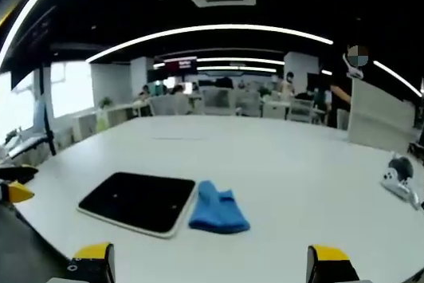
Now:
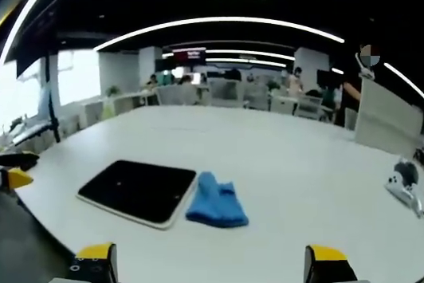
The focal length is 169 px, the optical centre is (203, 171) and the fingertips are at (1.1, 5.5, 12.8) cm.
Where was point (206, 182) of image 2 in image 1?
[206, 190]
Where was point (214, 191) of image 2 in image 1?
[215, 199]
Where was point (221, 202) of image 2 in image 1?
[222, 210]
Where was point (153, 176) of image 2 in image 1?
[153, 187]
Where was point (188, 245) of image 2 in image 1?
[192, 253]
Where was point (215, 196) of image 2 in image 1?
[216, 204]
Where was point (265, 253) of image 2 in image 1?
[267, 255]
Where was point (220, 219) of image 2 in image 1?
[223, 226]
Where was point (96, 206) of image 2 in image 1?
[98, 219]
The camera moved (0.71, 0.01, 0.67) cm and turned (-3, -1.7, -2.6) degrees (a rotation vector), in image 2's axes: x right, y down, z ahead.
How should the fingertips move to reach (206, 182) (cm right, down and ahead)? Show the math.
Same point in image 1: (206, 190)
Lens distortion: small
With the camera's turn undone = (206, 190) rotated by (3, 1.7, 2.6) degrees = (210, 181)
Disparity in x = 210 − 206 = 4 px, too small to triangulate
Depth ≈ 28.8 cm
Right of the camera = (x − centre x) × depth / focal length = (206 − 203) × 28.8 / 169 = 0.5 cm
Down from the camera = (y − centre y) × depth / focal length = (182 − 171) × 28.8 / 169 = 1.9 cm
Offset = (right, down, depth) − fingertips = (0.5, 1.9, 28.8) − (1.1, 5.5, 12.8) = (-0.6, -3.6, 16.0) cm
Is that point where the fingertips would close? no
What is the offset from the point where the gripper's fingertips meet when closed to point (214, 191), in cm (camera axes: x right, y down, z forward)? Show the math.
Same point in image 1: (215, 199)
Lens distortion: small
With the camera's turn undone = (215, 199) rotated by (3, 1.7, 2.6) degrees = (219, 191)
Disparity in x = 219 − 214 = 5 px, too small to triangulate
Depth ≈ 26.8 cm
Right of the camera = (x − centre x) × depth / focal length = (214 − 203) × 26.8 / 169 = 1.7 cm
Down from the camera = (y − centre y) × depth / focal length = (191 − 171) × 26.8 / 169 = 3.2 cm
Offset = (right, down, depth) − fingertips = (1.7, 3.2, 26.8) − (1.1, 5.5, 12.8) = (0.6, -2.3, 14.0) cm
Is that point where the fingertips would close? no
